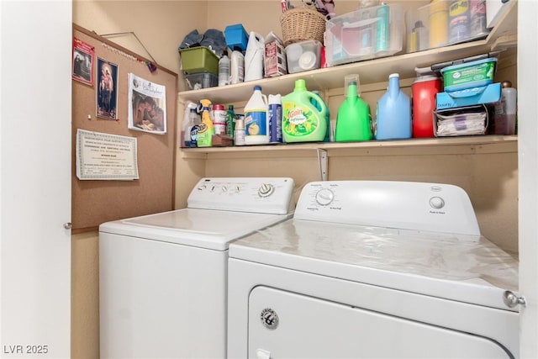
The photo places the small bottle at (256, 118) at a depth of 1.48 meters.
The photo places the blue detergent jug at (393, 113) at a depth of 1.22 meters.
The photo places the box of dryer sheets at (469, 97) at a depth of 1.07 meters.
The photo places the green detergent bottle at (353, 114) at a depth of 1.30 meters.
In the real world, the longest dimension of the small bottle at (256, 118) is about 0.28 meters.
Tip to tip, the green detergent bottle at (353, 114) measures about 0.28 meters.
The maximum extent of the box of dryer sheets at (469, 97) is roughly 0.22 meters.
